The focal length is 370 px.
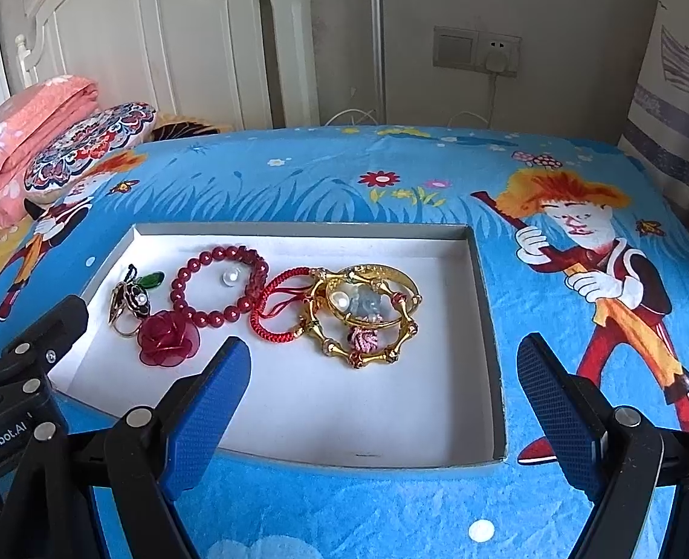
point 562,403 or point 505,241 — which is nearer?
point 562,403

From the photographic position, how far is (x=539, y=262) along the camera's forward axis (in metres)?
0.269

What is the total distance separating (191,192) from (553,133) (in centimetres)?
70.5

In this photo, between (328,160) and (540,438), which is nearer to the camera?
(540,438)

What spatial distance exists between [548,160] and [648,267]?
19.6cm

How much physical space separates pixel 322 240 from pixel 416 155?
0.634 feet

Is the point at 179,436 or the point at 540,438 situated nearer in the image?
the point at 179,436

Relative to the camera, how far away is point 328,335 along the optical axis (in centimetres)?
23.7

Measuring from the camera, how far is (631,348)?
0.657 ft

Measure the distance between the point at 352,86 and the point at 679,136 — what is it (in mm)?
661

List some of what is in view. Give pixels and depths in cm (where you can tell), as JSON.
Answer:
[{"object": "red cord bracelet", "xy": [279, 309]}, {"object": "dark red bead bracelet", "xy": [219, 284]}, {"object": "shallow white tray", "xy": [382, 424], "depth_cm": 19.4}, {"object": "wall socket", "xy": [475, 49], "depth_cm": 60.4}, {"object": "green leaf brooch", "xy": [132, 299], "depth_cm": 26.6}]

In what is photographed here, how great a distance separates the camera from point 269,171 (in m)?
0.406

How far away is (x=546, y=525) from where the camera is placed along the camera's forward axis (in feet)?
0.455

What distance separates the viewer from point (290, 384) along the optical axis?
0.217 m

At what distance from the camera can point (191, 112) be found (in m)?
0.897

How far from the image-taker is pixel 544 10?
0.493 metres

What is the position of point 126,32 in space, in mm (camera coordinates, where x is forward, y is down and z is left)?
(772, -686, 669)

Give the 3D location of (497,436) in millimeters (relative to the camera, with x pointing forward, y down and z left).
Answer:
(158, 78, -71)
